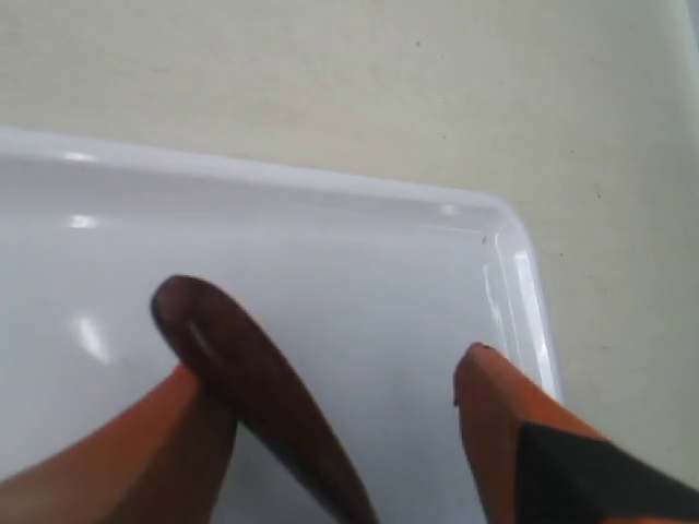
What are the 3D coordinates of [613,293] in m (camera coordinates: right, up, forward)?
(0.161, -0.034, 0.328)

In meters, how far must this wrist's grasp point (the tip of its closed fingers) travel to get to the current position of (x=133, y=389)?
0.052

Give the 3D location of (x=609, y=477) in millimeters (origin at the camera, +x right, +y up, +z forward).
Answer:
(34, -31, 70)

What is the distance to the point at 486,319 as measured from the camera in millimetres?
225

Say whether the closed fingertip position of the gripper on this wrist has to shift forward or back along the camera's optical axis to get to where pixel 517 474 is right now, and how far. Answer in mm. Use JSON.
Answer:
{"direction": "back", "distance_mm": 31}

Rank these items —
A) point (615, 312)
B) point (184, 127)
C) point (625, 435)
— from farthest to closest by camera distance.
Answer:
point (615, 312) → point (625, 435) → point (184, 127)

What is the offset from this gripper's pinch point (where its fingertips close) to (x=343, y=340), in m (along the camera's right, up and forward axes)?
(-0.003, -0.001, 0.053)

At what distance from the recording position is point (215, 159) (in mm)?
151

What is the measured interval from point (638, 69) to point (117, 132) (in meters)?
0.448

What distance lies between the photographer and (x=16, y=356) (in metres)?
0.113

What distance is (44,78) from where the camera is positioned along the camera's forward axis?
0.131m

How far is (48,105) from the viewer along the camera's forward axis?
13.1cm

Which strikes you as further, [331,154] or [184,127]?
[331,154]

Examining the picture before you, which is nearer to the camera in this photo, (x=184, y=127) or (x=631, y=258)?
(x=184, y=127)

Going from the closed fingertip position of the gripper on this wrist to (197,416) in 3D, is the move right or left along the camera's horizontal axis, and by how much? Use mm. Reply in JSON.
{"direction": "left", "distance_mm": 27}

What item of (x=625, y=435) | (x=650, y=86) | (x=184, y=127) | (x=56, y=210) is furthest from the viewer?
(x=650, y=86)

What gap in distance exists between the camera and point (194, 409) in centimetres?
9.1

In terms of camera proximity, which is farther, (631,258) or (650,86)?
(650,86)

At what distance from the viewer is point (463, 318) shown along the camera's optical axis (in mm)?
215

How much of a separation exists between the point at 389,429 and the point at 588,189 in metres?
0.226

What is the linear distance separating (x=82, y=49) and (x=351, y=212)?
0.092 metres

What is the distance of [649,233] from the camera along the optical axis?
1.281ft

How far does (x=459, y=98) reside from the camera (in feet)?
0.836

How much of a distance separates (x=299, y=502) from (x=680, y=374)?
0.334 m

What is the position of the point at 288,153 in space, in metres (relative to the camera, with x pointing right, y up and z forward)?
(-0.019, 0.028, 0.177)

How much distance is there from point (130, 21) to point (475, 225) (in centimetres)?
15.3

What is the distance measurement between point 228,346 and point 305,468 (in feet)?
0.099
